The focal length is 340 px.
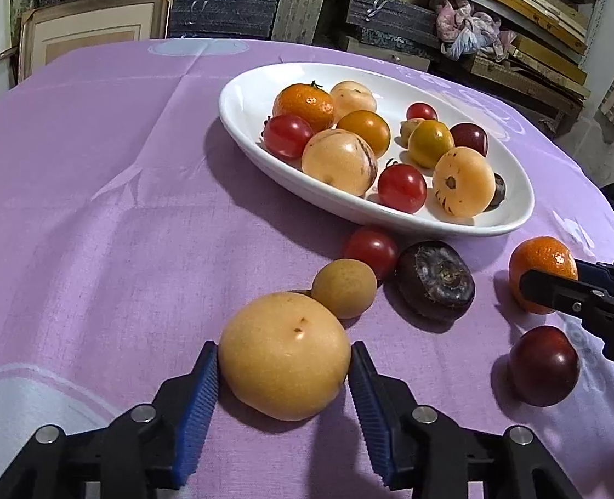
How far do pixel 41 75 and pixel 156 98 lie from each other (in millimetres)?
268

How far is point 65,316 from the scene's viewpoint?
123mm

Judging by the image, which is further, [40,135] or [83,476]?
[40,135]

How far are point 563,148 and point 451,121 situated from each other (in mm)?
1670

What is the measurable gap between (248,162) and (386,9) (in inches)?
48.14

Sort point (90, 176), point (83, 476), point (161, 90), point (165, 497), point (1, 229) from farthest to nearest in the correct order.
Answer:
point (161, 90) > point (90, 176) > point (1, 229) > point (165, 497) > point (83, 476)

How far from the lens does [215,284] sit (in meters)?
0.15

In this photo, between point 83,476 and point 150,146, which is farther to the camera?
point 150,146

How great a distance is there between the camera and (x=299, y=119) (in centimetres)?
20.7

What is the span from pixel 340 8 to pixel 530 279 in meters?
1.40

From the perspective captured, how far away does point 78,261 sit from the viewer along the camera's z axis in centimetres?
14.5

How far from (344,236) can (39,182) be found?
0.21 metres

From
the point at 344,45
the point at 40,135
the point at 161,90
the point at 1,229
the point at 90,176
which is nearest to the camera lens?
the point at 1,229

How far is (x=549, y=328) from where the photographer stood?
0.433ft

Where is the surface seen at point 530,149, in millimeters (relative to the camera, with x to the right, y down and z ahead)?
(357, -161, 435)

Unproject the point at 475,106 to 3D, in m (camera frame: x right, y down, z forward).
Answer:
(0.306, -0.260, 0.516)

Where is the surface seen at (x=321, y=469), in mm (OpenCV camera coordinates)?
(7, 81, 106)

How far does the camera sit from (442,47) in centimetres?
108.0

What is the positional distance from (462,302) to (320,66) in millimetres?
278

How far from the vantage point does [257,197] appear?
20.5 centimetres

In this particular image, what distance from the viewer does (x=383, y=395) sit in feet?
0.28

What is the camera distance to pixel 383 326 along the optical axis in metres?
0.16

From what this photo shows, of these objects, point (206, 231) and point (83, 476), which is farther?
point (206, 231)
